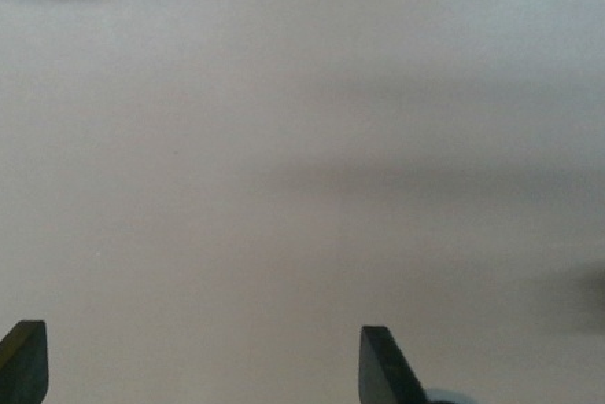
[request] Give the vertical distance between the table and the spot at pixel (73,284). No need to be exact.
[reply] ~0 centimeters
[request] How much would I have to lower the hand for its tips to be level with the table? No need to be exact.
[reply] ~43 centimeters
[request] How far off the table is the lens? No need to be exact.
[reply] ~58 centimeters
